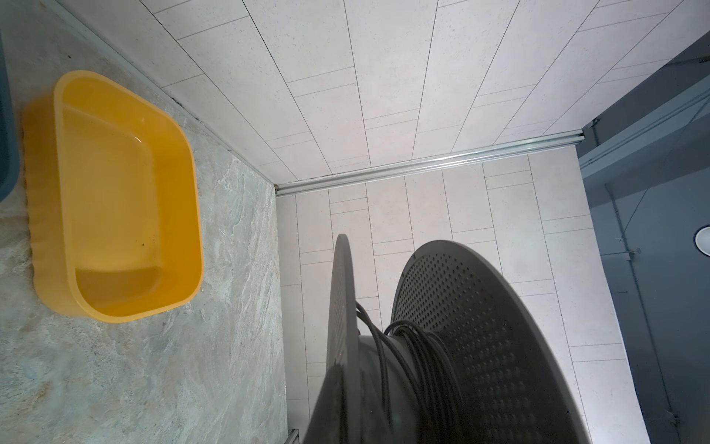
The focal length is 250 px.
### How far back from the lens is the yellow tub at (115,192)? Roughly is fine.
0.32 m

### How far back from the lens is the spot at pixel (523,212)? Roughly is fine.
0.76 m

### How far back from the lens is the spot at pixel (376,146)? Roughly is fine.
0.71 m

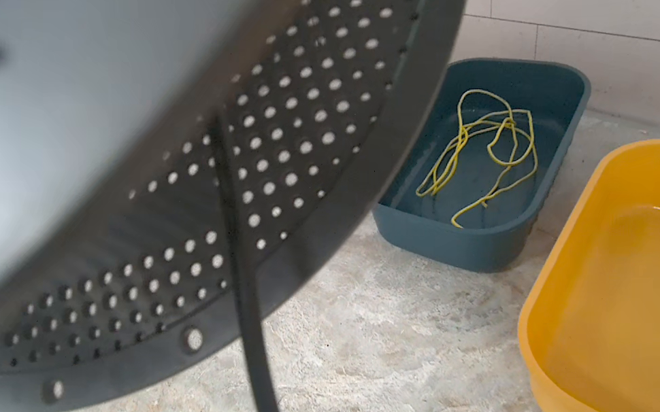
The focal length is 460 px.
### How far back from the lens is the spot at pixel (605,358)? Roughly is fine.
0.35 m

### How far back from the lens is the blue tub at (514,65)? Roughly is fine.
0.52 m

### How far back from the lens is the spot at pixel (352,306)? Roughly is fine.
0.43 m

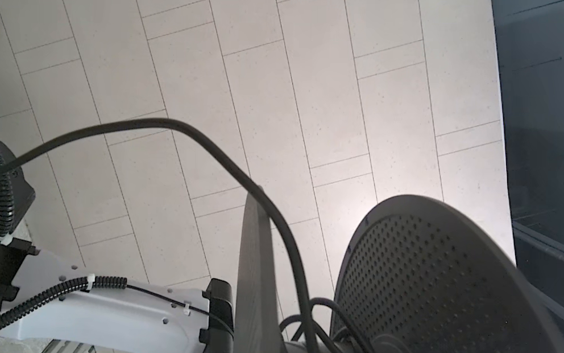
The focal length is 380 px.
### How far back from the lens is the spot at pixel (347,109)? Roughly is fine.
0.76 m

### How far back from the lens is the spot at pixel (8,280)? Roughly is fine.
0.31 m

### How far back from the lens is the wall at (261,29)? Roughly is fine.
0.72 m

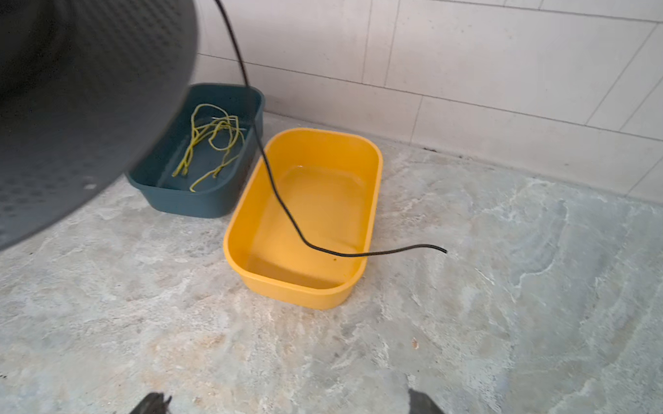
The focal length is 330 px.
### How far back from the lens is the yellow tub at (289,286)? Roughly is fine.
0.33 m

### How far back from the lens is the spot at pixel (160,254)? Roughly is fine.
0.43 m

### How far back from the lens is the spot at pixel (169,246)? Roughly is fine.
0.43 m

